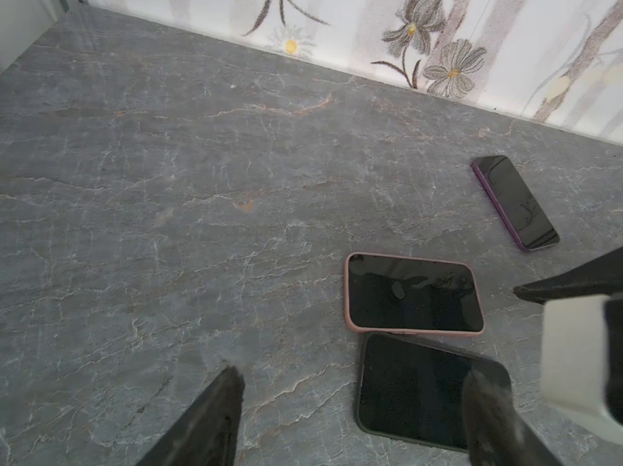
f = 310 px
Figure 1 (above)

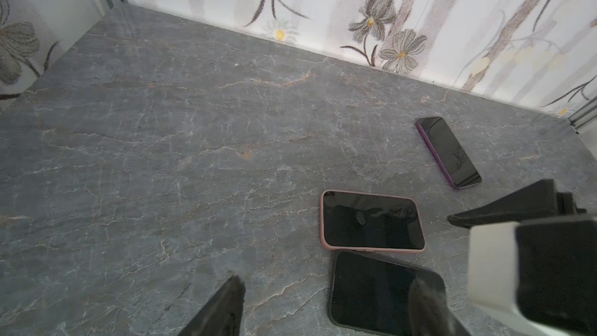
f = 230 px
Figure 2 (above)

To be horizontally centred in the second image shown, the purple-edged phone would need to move left.
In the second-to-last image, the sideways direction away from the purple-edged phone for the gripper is left.
